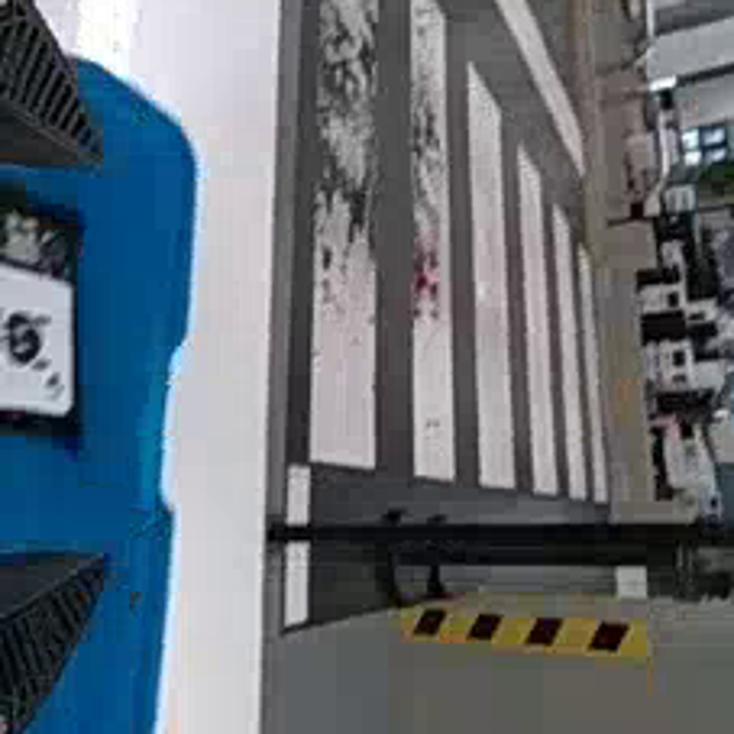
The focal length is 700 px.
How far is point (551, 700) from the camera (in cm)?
204.4
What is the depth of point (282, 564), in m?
1.77
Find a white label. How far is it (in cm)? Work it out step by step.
Pixel: (14, 376)
Opposite edges: (13, 410), (21, 274)
Span in pixels = √((21 - 13)² + (410 - 274)²) = 136 px
True span ≈ 6.5 cm
Depth = focal length × true span / span in pixels = 700 × 6.5 / 136 = 33.5 cm
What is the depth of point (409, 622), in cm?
228.7
